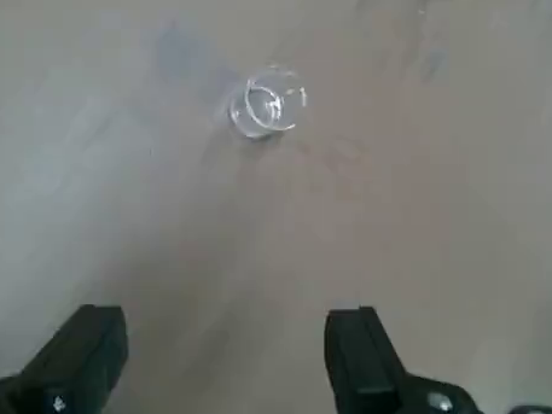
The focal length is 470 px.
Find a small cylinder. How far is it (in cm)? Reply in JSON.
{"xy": [268, 101], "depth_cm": 41.5}
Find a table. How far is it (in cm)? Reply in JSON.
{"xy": [52, 117], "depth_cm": 35.6}
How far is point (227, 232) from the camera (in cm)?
39.3
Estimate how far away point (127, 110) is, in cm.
37.5
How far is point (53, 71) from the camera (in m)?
0.36
